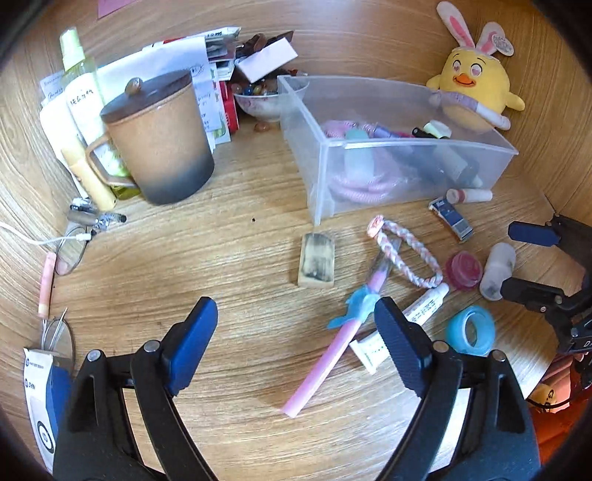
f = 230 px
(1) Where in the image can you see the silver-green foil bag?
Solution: Not in frame.
